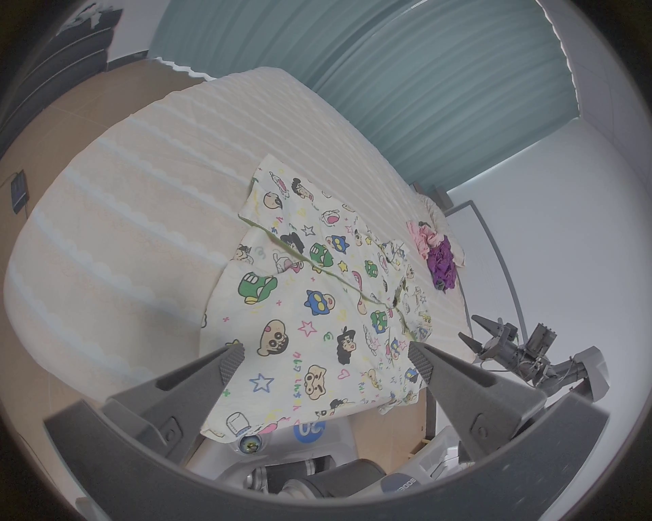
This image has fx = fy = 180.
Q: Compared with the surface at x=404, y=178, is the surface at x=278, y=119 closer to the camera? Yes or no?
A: Yes
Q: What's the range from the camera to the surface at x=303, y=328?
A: About 23.9 cm
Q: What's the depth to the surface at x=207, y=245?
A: About 20.0 cm
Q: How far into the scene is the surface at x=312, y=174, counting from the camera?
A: About 42.6 cm
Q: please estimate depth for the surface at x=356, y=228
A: About 43.7 cm
